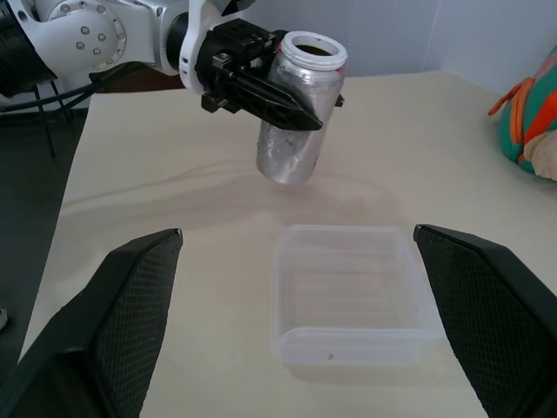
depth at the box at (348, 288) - 30 cm
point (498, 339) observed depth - 7 cm
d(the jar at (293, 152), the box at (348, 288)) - 13 cm
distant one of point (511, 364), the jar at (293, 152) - The jar at (293, 152)
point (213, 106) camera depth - 29 cm
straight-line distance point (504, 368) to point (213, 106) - 27 cm
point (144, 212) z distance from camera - 37 cm
